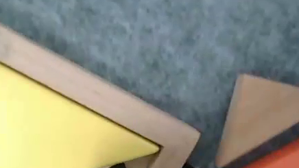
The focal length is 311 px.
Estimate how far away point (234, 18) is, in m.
0.112
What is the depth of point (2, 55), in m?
0.104
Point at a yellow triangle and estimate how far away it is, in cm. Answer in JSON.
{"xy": [23, 136], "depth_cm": 11.2}
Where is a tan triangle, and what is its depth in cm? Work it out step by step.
Location: (262, 112)
Edge pixels: (239, 74), (275, 135)
Apparent size = √((275 − 239)² + (135 − 74)²) = 71 px
Physical size ≈ 2.6 cm
Depth = focal length × physical size / apparent size = 311 × 2.6 / 71 = 11.4 cm
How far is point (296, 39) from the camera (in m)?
0.114
